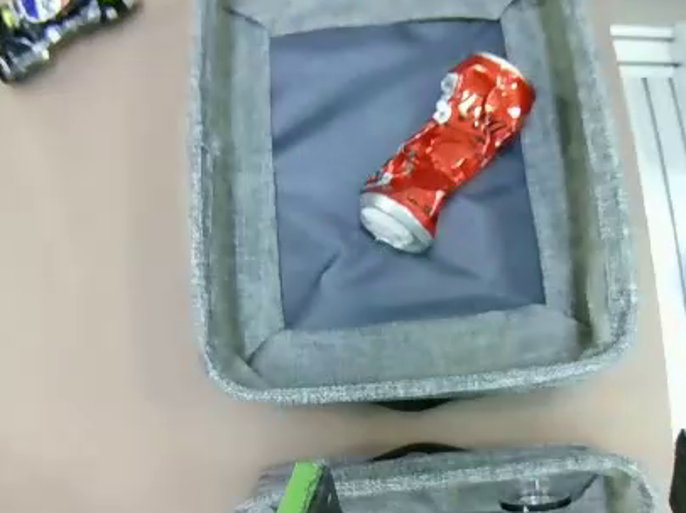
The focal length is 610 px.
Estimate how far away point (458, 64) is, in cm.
35.4
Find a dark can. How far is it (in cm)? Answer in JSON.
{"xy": [61, 9], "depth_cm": 36.0}
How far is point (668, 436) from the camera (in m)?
0.38
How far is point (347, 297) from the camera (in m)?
0.37
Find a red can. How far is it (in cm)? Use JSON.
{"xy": [445, 151], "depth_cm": 34.6}
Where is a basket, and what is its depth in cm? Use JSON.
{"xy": [234, 191], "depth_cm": 36.9}
